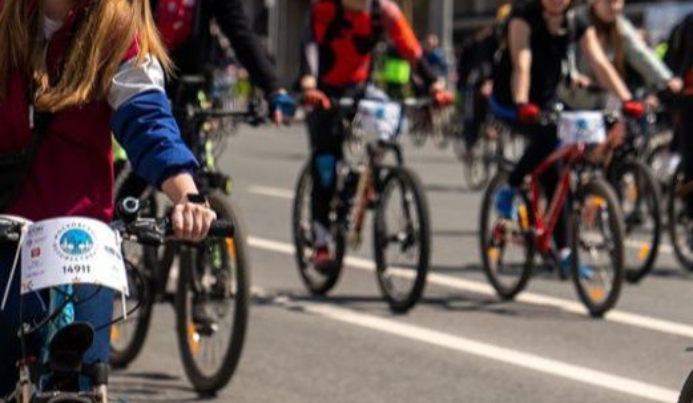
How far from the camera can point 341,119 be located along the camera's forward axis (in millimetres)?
15085

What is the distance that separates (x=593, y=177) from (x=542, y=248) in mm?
512

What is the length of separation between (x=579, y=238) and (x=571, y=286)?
175 centimetres

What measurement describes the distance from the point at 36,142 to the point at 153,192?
6.59 metres

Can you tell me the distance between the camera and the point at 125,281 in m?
5.62

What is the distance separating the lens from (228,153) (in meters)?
37.6

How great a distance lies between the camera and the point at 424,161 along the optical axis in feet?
124

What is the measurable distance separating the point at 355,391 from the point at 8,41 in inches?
230

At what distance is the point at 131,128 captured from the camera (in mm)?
5866

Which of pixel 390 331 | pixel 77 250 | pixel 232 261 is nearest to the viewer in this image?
pixel 77 250

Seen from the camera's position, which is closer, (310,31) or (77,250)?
(77,250)

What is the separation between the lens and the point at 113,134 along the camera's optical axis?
5.99m

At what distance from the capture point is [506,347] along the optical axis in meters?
13.5

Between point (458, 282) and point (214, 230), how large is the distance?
11349 mm

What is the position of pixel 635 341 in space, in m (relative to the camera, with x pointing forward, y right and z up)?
(13.82, 1.32, -0.64)

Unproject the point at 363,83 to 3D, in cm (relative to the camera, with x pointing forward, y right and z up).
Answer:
(1535, 9, 60)

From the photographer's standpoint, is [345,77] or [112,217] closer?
[112,217]

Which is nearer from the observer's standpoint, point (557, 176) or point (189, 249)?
point (189, 249)

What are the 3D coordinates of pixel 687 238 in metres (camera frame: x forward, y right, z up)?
(18.25, 2.06, -0.23)

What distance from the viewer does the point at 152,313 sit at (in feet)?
43.4

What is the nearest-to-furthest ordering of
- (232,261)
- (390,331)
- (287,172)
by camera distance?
1. (232,261)
2. (390,331)
3. (287,172)

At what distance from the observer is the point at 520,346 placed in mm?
13535

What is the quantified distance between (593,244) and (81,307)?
31.7 ft
